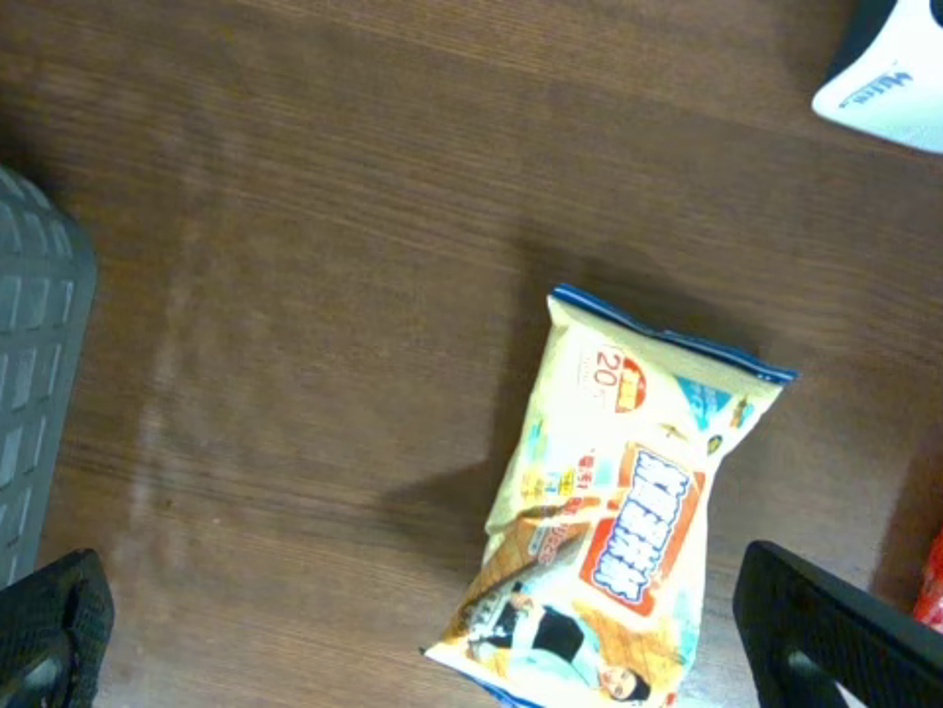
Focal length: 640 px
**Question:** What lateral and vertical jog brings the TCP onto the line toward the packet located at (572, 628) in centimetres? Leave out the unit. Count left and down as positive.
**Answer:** (-7.1, 18.6)

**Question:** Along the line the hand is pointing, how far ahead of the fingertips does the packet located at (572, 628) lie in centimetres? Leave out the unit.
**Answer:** 15.1

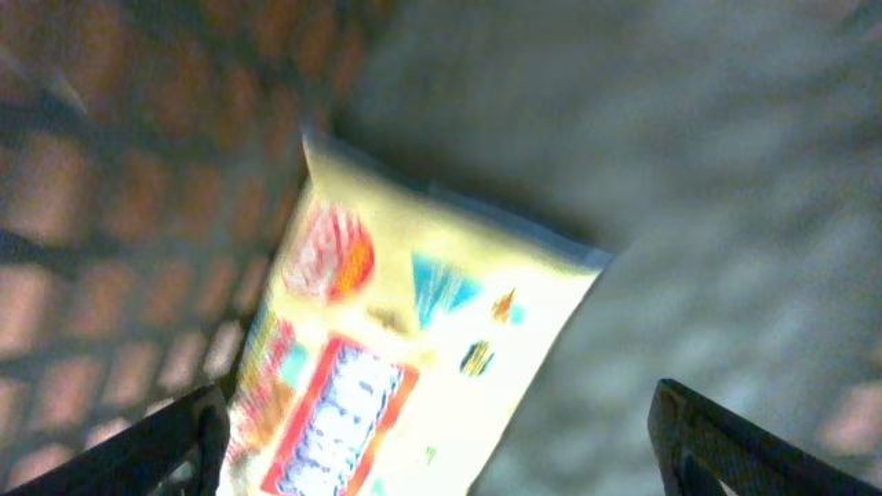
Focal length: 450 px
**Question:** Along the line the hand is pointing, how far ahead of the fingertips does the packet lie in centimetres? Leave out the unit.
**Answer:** 9.7

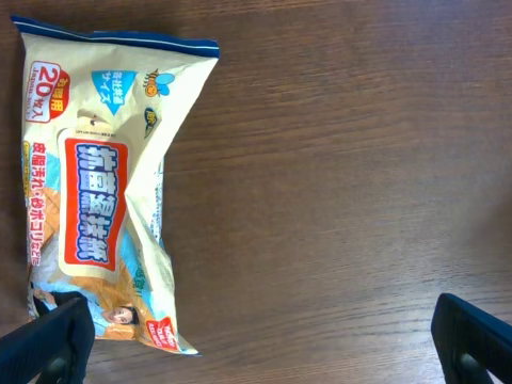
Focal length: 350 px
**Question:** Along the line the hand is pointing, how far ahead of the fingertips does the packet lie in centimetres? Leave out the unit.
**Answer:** 14.4

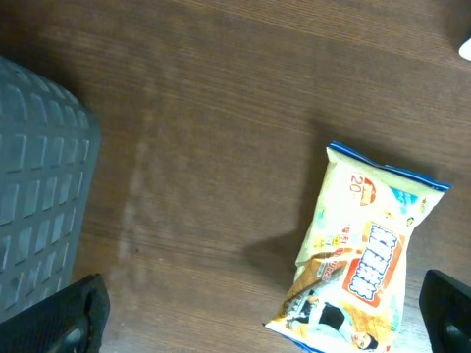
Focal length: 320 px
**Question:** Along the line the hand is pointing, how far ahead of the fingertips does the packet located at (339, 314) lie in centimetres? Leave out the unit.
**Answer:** 15.0

